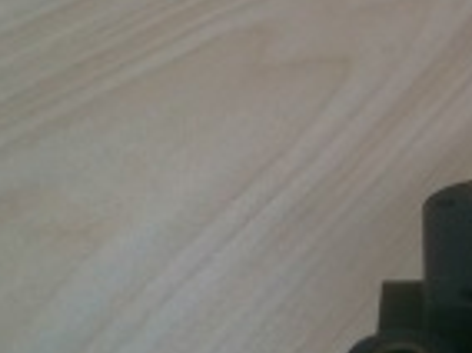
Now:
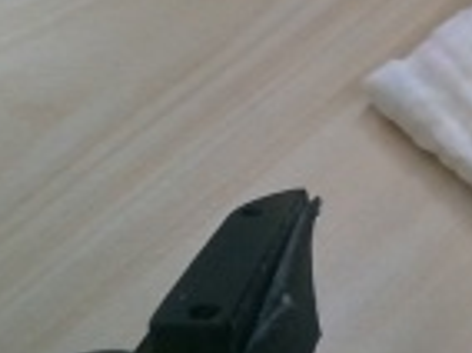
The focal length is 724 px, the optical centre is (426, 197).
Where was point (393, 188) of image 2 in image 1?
out of view
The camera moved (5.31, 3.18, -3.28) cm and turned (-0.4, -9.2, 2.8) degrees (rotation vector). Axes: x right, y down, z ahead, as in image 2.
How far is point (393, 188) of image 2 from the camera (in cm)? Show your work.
Same point in image 1: out of view, so can't triangulate
Depth by eye ≈ 19.5 cm
